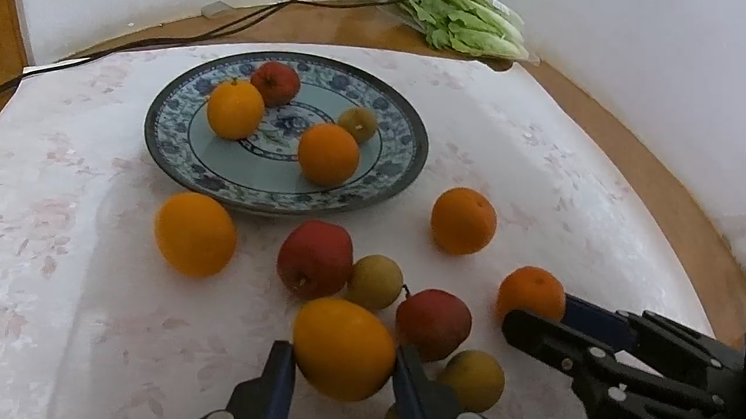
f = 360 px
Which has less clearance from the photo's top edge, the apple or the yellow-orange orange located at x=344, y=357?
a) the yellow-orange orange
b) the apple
b)
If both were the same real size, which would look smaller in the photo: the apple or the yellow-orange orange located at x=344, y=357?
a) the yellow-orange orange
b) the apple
b)
